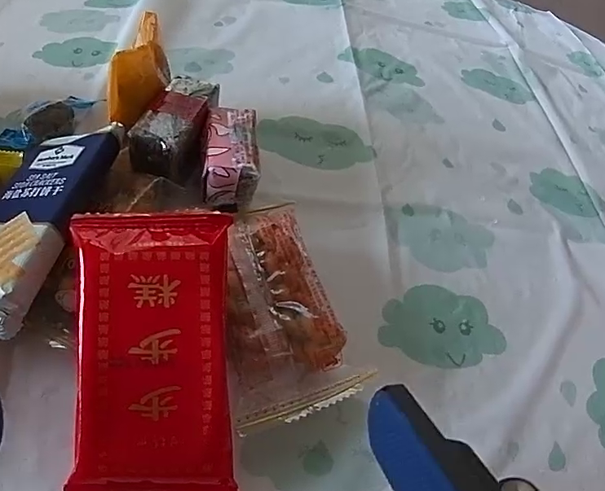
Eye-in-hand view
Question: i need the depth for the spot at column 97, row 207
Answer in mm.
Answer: 207 mm

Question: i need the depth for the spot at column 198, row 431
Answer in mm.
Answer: 159 mm

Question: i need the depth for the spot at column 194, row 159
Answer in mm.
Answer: 236 mm

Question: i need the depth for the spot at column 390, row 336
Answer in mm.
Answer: 223 mm

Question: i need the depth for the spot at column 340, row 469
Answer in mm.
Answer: 181 mm

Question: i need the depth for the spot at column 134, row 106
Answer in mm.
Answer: 232 mm

